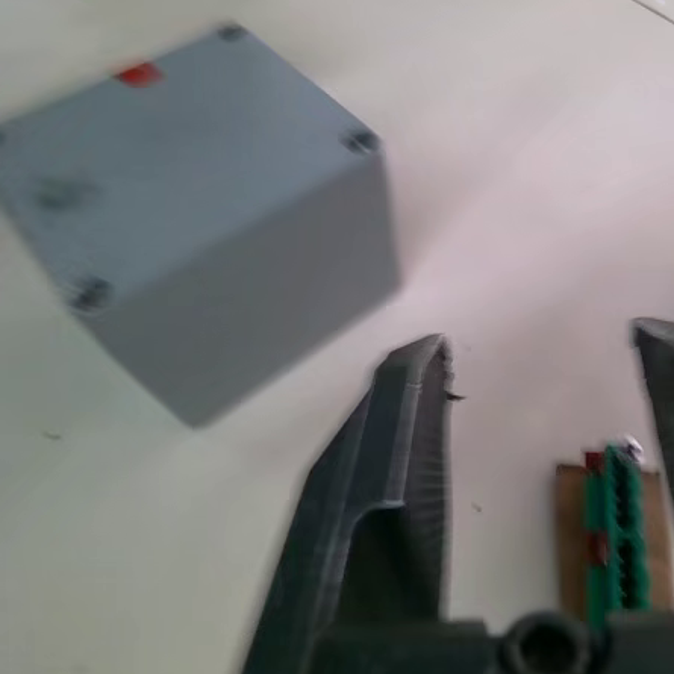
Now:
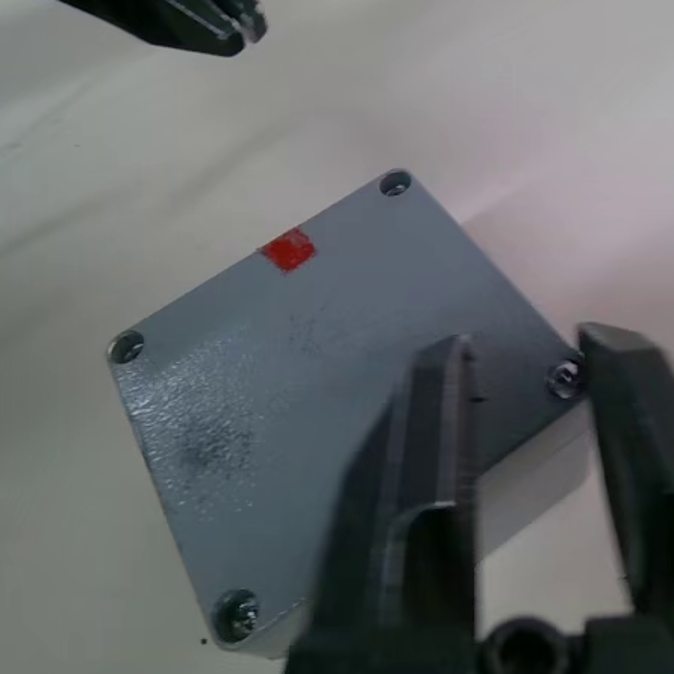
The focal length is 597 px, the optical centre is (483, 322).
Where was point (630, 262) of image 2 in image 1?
[422, 138]
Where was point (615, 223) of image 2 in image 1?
[411, 112]
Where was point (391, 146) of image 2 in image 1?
hidden
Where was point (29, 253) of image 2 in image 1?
out of view
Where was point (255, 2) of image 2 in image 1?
out of view
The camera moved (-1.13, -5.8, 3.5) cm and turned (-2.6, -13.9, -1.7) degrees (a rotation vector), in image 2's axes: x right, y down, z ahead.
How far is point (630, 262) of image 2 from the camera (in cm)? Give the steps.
In image 1: (422, 138)
Lens distortion: small
With the camera's turn undone = (422, 138) rotated by (2.6, 13.9, 1.7) degrees = (574, 107)
Parallax in y = 107 - 262 = -155 px
Pixels from centre = 107 - 322 = -215 px
Depth = (focal length × move down - pixels from centre × move ahead) / parallax = (597 × (-5.8) - (-215) × 3.5) / (-155) = (-3462.6 - (-752.5)) / (-155) = -2710.1 / (-155) = 17.5 cm
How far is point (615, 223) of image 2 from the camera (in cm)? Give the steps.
In image 1: (411, 112)
Lens distortion: small
With the camera's turn undone = (411, 112) rotated by (2.6, 13.9, 1.7) degrees = (563, 81)
Parallax in y = 81 - 223 = -142 px
Pixels from centre = 81 - 322 = -241 px
Depth = (focal length × move down - pixels from centre × move ahead) / parallax = (597 × (-5.8) - (-241) × 3.5) / (-142) = (-3462.6 - (-843.5)) / (-142) = -2619.1 / (-142) = 18.4 cm
